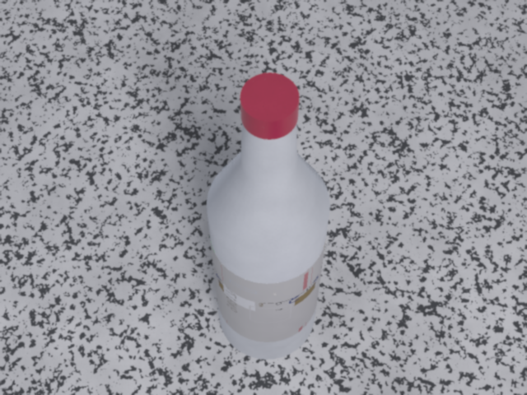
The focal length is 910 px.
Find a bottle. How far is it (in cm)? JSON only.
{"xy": [268, 227], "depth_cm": 52.8}
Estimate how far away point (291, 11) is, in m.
0.87
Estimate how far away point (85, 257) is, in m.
0.75
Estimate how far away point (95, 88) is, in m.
0.83
